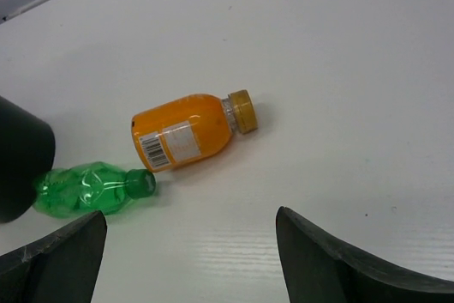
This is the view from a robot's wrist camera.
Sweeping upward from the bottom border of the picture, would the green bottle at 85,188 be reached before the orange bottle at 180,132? yes
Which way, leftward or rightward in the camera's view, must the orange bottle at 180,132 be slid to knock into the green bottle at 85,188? leftward
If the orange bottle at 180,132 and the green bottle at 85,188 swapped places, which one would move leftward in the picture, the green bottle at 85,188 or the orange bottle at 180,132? the orange bottle
